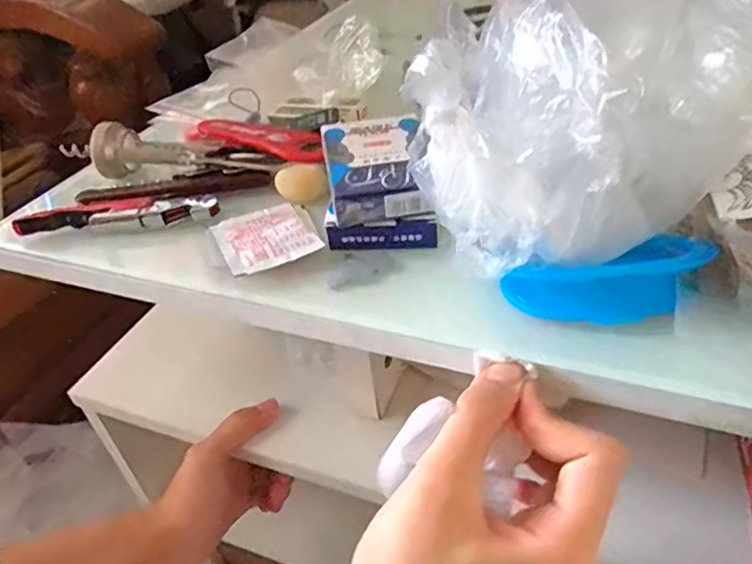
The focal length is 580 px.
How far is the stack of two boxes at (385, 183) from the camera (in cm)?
32.5
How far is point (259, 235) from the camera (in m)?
0.318
